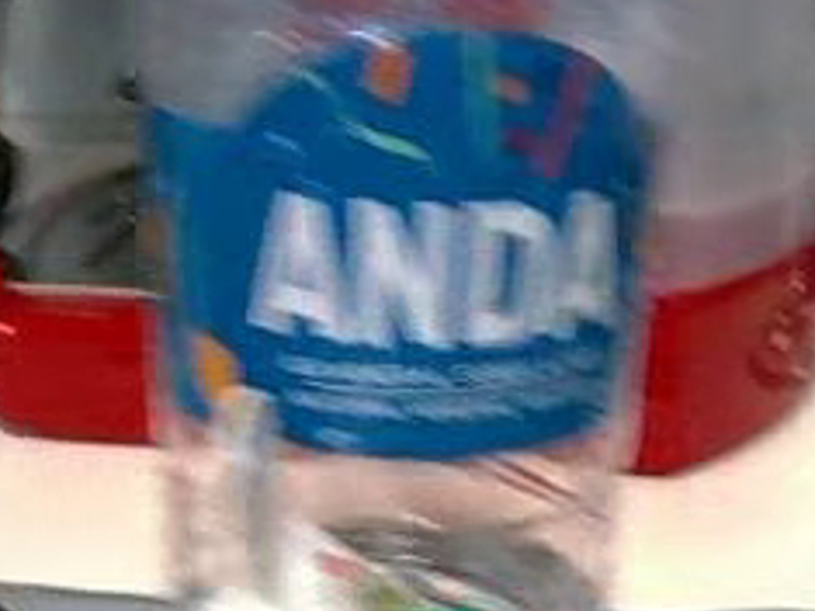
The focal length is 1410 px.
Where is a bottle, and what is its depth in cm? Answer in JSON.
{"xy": [400, 26], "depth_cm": 13.8}
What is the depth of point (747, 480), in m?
0.392
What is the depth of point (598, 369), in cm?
16.1
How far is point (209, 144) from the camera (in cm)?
14.5
